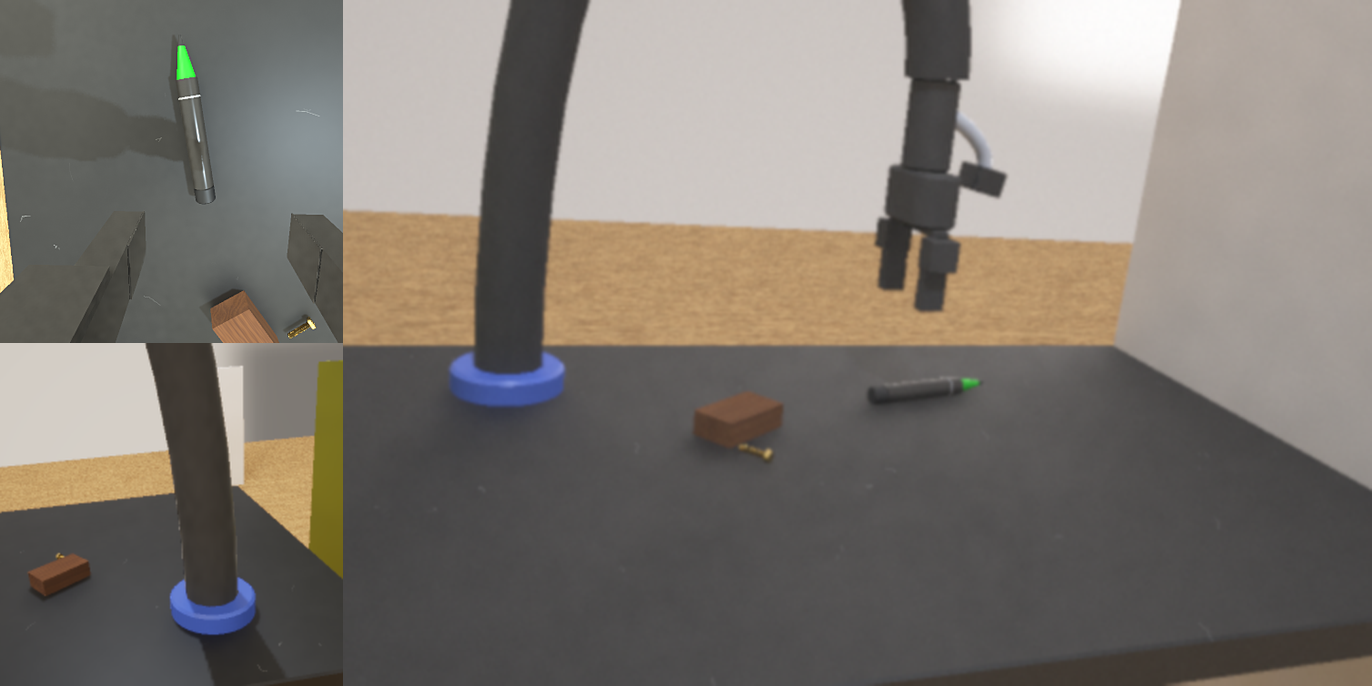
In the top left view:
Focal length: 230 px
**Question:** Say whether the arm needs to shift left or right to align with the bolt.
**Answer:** right

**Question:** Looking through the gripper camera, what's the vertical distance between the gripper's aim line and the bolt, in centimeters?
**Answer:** 15.9 down

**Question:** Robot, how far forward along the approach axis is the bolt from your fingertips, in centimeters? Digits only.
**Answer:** 9.5

